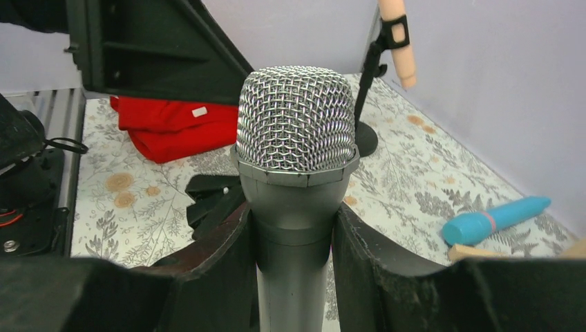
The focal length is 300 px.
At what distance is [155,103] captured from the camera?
0.560 metres

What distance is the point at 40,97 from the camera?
0.580 meters

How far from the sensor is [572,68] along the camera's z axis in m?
0.457

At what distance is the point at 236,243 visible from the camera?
0.305 ft

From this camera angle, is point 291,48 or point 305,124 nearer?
point 305,124

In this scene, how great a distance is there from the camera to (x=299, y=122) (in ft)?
0.311

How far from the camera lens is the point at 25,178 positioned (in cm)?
36.5

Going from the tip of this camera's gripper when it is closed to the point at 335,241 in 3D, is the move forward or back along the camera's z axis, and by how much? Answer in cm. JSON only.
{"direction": "back", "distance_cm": 3.3}

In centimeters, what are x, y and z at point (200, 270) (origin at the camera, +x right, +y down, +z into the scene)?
(-2.1, 2.2, 6.5)

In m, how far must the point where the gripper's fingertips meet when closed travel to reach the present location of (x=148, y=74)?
0.103

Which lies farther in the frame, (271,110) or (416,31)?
(416,31)

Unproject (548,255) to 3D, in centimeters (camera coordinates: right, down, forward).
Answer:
(38.0, 13.0, 44.5)

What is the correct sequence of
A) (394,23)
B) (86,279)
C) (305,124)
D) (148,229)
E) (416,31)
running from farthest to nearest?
(416,31)
(394,23)
(148,229)
(305,124)
(86,279)

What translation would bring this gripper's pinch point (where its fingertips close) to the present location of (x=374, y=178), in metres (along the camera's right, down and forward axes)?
(0.139, -0.003, 0.375)

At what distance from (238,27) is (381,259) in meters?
0.696

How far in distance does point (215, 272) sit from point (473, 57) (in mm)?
690

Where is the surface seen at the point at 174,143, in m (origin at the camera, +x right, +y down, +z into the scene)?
(-0.203, -0.043, 0.498)

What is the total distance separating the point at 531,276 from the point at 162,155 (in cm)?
51.2

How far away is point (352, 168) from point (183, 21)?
11.5 centimetres

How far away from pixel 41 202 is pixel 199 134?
0.788 feet

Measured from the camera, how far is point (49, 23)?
0.169 metres

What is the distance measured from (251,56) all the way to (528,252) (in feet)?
2.180

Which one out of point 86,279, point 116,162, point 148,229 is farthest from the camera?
point 116,162

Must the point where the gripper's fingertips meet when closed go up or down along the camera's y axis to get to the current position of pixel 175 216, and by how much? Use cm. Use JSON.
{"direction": "down", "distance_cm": 4.7}

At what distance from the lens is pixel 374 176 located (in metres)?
0.528

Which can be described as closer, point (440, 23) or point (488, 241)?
point (488, 241)

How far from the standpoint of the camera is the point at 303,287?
12.6cm
